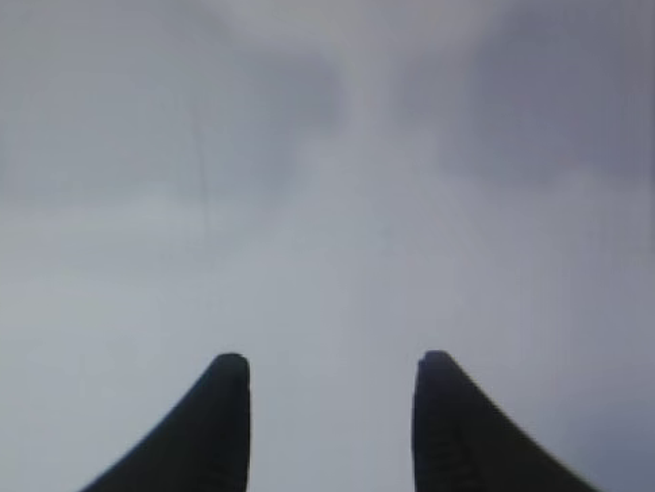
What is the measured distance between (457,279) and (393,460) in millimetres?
71

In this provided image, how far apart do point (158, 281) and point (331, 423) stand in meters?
0.079

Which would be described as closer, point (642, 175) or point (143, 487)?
point (143, 487)

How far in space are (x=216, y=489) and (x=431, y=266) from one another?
5.91 inches

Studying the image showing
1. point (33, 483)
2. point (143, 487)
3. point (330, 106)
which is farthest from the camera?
point (33, 483)

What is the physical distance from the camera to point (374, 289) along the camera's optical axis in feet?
0.755

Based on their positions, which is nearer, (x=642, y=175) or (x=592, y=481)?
(x=642, y=175)

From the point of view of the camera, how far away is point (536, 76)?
21.8 cm

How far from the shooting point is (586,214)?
0.229 meters

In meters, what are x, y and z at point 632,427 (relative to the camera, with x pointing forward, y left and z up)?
(0.248, -0.111, -0.066)

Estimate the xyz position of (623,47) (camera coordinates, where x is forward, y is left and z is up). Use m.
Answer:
(0.217, -0.096, 0.065)

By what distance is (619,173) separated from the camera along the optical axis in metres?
0.227

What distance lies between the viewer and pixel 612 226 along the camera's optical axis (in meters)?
0.231

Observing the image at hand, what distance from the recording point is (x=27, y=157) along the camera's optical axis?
21.3cm

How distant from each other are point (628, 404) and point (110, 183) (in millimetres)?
198

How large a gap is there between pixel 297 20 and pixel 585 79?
9.6 centimetres

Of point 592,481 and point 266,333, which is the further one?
point 592,481

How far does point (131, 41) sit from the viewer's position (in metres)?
0.207

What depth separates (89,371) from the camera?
23.0 centimetres

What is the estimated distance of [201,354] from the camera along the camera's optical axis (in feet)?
0.760

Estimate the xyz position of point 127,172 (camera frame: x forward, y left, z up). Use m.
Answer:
(0.216, 0.065, 0.024)

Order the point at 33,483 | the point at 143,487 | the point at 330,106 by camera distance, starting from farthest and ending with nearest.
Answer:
the point at 33,483, the point at 330,106, the point at 143,487

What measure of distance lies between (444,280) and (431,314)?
0.013 meters
